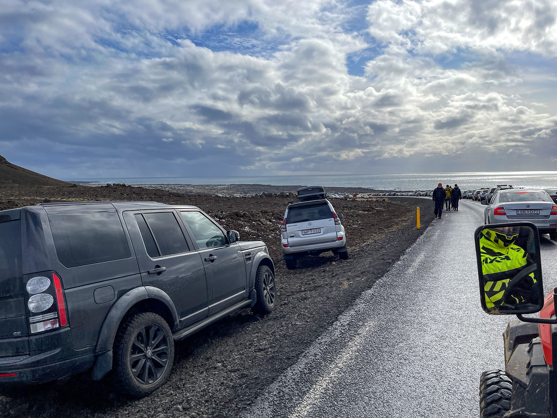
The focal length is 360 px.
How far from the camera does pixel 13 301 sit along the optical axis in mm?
2957

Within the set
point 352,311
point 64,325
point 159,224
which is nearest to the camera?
point 64,325

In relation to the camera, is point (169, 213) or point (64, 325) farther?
point (169, 213)

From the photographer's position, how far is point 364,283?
763cm

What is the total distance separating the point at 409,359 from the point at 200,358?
2475 millimetres

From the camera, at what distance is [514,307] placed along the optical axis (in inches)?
65.7

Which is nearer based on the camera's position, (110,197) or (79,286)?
(79,286)

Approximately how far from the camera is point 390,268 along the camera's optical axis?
893 cm

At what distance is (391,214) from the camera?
29.0 meters

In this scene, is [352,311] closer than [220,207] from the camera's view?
Yes

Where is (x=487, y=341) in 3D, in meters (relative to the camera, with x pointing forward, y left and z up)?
(4.38, -2.53, -1.60)

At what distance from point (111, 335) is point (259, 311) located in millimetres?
2989

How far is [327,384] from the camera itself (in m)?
3.62

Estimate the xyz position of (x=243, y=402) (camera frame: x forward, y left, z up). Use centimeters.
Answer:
(341, 32, -181)

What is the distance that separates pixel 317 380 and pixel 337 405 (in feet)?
1.53

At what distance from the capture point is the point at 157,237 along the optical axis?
14.0ft

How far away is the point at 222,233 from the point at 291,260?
201 inches

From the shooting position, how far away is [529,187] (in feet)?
41.8

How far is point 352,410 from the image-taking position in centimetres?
316

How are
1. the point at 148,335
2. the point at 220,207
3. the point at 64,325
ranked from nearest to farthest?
the point at 64,325 → the point at 148,335 → the point at 220,207

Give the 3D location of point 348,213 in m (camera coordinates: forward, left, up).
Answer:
(25.84, -4.97, -0.33)

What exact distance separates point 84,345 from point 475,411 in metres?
3.37

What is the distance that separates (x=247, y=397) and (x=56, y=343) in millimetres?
1753
